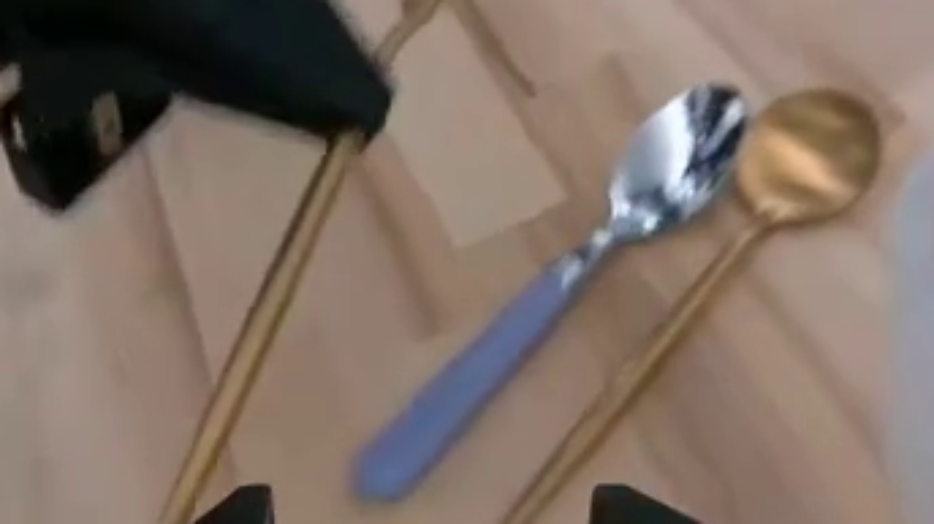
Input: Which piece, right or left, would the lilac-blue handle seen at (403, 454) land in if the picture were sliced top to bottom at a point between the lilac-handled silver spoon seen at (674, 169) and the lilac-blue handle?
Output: left
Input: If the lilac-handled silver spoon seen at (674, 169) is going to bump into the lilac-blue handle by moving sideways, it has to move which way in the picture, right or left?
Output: left
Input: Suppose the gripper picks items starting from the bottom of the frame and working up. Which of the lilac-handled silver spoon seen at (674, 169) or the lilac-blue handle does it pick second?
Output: the lilac-handled silver spoon
